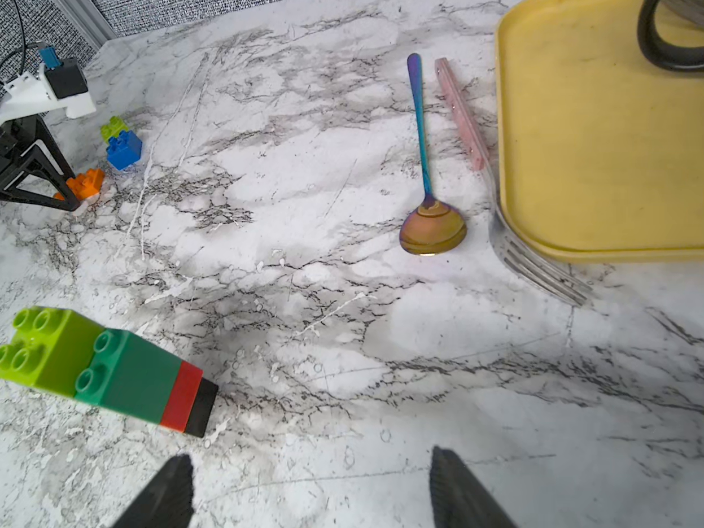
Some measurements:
If this photo were rotated 180 degrees, which side would the pink-handled metal fork located at (459,112) be on, left or right? -> left
Which direction, left or right, do you sweep the spoon located at (420,140) to get it farther from the gripper, as the camera sees it? -> right
